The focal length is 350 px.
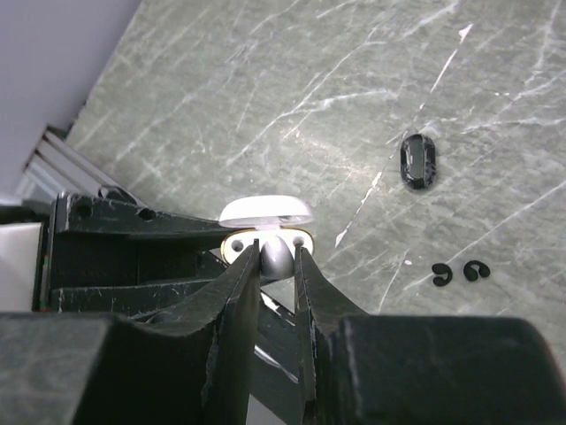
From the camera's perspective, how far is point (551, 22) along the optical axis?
15.88 inches

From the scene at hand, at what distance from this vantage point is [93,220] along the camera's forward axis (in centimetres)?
18.8

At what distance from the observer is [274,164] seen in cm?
48.6

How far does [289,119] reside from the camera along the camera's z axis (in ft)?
1.60

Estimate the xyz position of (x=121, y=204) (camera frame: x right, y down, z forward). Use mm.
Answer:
(-96, -4, 198)

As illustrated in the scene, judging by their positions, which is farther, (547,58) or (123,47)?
(123,47)

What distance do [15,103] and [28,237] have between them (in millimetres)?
516

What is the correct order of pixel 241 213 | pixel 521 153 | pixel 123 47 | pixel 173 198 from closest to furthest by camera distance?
1. pixel 241 213
2. pixel 521 153
3. pixel 173 198
4. pixel 123 47

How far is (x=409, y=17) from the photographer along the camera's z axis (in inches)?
17.87

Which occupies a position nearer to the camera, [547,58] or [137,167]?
[547,58]

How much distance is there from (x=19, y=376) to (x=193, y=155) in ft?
1.71

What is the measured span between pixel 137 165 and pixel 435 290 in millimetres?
472

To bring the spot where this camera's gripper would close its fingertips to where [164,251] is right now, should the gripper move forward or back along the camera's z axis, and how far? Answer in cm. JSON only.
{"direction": "forward", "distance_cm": 8.7}

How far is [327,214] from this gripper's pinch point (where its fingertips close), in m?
0.31

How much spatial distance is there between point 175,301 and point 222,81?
0.42m

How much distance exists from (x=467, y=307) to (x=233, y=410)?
399 mm

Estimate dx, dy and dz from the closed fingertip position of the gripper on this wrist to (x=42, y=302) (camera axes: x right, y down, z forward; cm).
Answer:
(-12.1, 2.8, 2.7)

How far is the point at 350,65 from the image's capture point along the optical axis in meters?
0.47

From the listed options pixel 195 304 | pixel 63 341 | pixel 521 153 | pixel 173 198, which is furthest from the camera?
pixel 173 198

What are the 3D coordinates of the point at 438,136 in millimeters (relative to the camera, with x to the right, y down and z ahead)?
(183, -91, 426)

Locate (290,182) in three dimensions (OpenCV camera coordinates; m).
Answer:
(0.001, -0.038, 0.475)

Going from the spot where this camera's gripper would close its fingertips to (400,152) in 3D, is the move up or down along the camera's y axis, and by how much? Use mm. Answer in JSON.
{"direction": "up", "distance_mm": 91}

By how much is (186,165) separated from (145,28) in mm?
263

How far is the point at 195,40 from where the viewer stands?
0.55 m

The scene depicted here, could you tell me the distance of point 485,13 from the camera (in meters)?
0.43

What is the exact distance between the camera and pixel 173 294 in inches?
7.72
